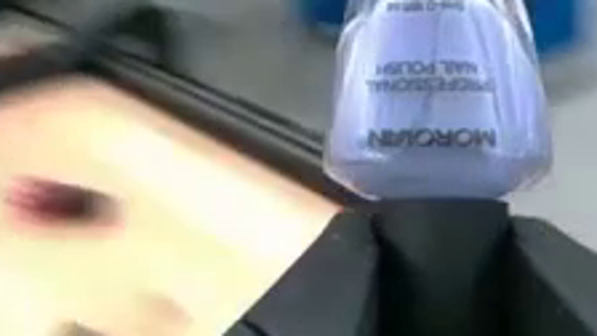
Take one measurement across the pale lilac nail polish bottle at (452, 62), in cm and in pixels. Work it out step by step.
True span ≈ 2.3 cm
Opposite edges: (337, 62), (537, 62)
Span in pixels = 537 − 337 = 200 px
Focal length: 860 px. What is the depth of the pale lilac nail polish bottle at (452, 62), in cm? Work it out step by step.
Distance from the camera = focal length × true span ÷ span in pixels = 860 × 2.3 ÷ 200 = 9.9 cm
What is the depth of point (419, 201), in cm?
9.3
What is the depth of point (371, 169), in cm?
9.2
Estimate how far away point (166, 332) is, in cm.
38.4
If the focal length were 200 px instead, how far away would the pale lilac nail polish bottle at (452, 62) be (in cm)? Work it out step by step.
Distance from the camera = focal length × true span ÷ span in pixels = 200 × 2.3 ÷ 200 = 2.3 cm
